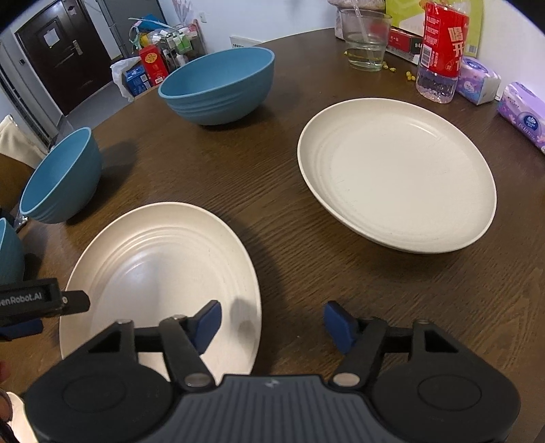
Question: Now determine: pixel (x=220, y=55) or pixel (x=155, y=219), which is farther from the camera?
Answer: pixel (x=220, y=55)

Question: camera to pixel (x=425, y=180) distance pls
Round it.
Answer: 0.21 m

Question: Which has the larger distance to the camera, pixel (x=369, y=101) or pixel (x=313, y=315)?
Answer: pixel (x=369, y=101)

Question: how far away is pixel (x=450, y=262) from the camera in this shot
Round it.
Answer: 0.17 m

